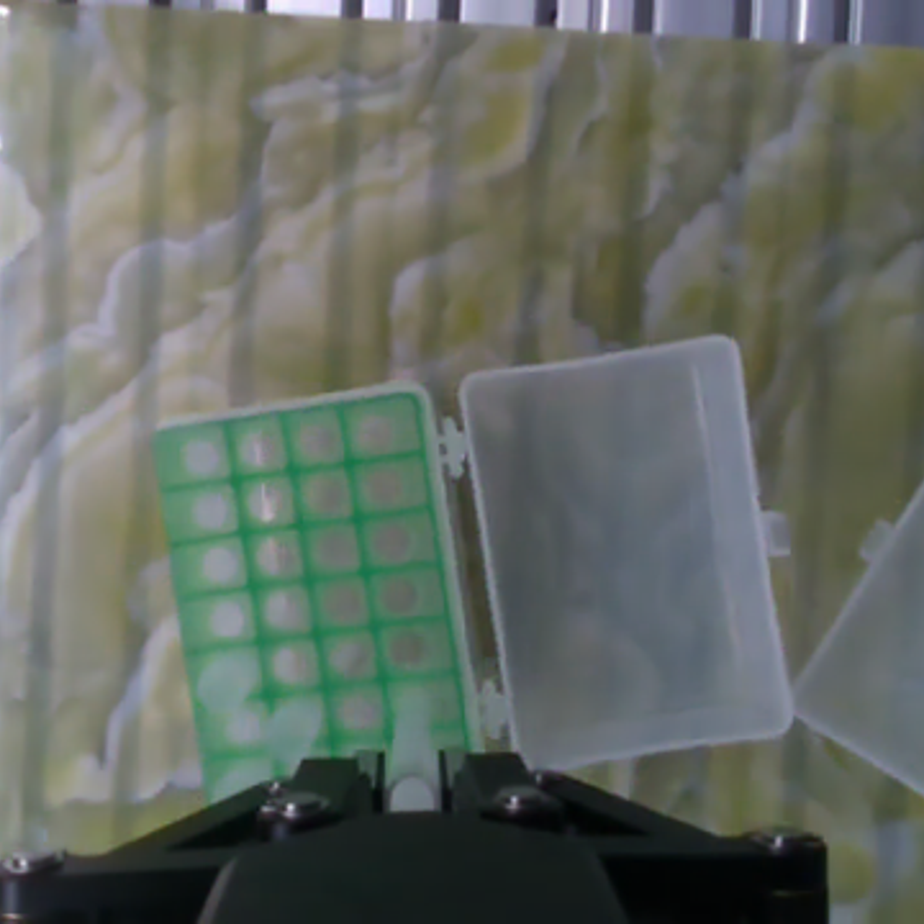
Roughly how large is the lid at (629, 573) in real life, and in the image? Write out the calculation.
True size ≈ 16.6 cm
Edges: (596, 357), (656, 750)
Size in pixels = sqrt((656 - 596)^2 + (750 - 357)^2) = 398 px
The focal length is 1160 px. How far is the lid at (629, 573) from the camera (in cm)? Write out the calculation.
Depth = focal length * true size / size in pixels = 1160 * 16.6 / 398 = 48.4 cm
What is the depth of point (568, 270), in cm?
47.9
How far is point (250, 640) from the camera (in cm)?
35.6
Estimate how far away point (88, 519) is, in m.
0.49
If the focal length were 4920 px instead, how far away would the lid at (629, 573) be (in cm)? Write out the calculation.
Depth = focal length * true size / size in pixels = 4920 * 16.6 / 398 = 205.2 cm
